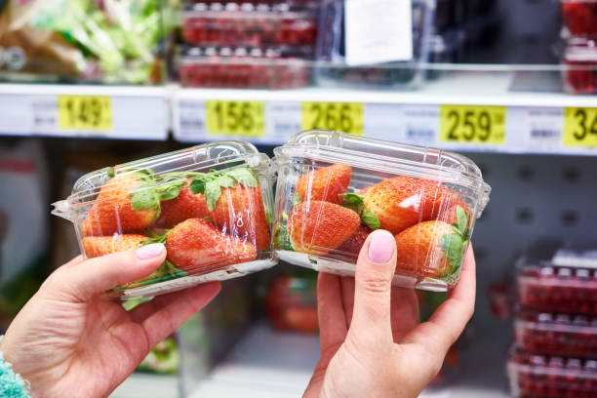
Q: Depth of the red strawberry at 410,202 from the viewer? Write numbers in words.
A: Five hundred fifty-four millimetres.
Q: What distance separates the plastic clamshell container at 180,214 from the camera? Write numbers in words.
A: Five hundred seventy-six millimetres.
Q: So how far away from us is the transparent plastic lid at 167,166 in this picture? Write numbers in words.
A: Five hundred ninety-seven millimetres.
